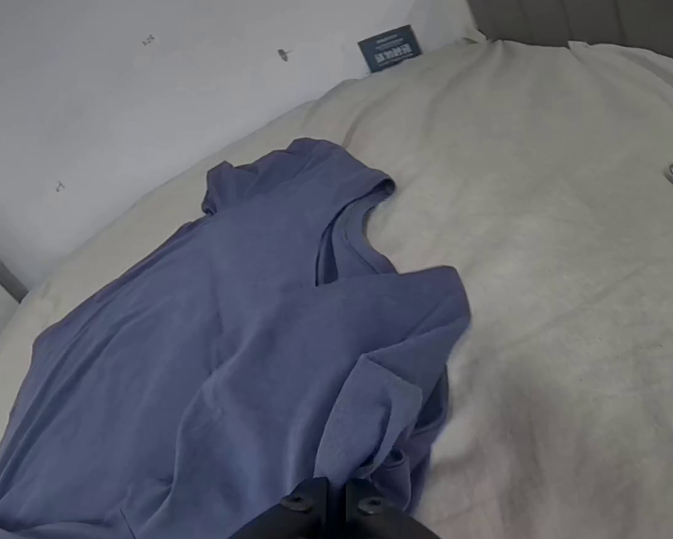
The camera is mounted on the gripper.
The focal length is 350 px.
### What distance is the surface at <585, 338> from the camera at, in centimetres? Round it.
Approximately 15 centimetres.

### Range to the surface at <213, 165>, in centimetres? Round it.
86 centimetres or so.

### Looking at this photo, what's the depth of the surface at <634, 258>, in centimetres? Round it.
Depth: 16 centimetres.

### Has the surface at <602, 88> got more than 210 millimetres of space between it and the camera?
Yes

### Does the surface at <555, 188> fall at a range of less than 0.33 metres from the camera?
Yes

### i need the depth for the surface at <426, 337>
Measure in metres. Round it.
I'd estimate 0.17 metres.

